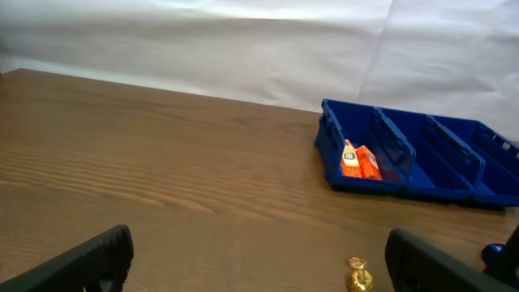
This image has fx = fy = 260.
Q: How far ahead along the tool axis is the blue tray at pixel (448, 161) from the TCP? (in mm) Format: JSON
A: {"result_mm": 298}
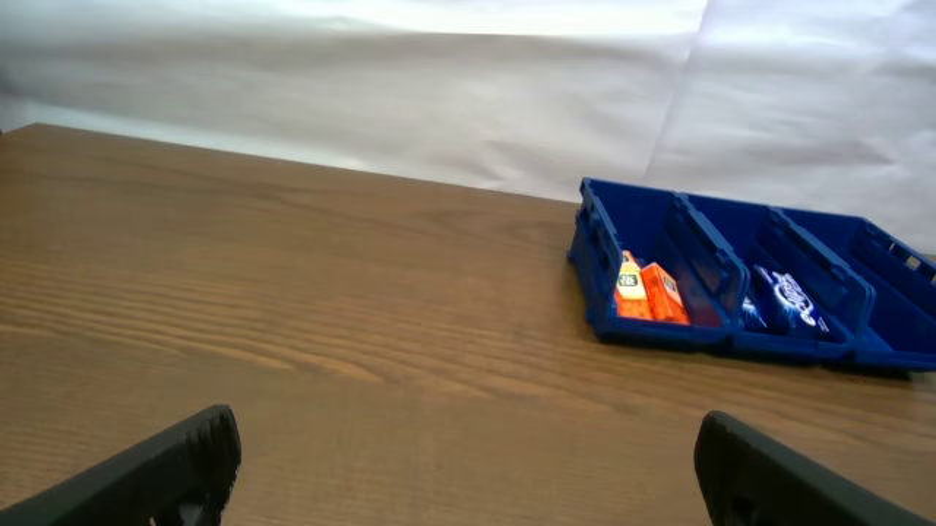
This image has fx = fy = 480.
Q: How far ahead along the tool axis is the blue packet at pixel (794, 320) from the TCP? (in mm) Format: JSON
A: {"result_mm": 254}
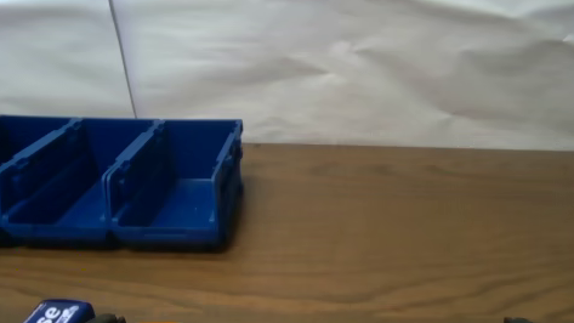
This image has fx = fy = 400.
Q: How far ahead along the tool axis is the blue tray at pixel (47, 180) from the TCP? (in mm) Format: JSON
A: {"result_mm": 286}
